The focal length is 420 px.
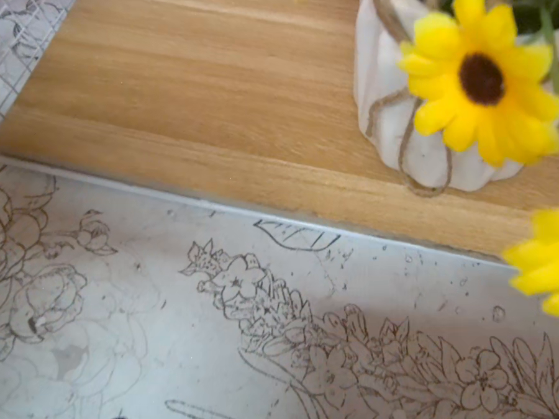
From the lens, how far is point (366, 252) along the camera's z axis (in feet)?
0.614

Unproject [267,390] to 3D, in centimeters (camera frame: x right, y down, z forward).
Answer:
(-0.4, 6.7, 17.0)

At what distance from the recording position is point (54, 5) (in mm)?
268

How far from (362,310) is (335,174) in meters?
0.059

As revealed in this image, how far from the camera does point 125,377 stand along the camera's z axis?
0.591 ft

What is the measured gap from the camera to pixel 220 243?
198 mm

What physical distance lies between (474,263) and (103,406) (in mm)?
164

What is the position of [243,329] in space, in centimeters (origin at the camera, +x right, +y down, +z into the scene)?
(-1.4, 4.7, 18.1)

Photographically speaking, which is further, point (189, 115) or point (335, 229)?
point (189, 115)

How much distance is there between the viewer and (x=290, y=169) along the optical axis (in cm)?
19.5

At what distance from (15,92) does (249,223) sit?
0.147 meters

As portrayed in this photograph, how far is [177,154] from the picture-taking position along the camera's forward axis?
0.678ft

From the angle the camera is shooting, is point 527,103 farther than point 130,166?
No

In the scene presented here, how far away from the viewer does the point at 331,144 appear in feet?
0.650

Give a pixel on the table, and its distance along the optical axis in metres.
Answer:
[270, 387], 0.171 metres

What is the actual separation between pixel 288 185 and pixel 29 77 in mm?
146

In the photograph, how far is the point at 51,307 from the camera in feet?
0.642

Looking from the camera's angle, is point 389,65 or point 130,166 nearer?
point 389,65
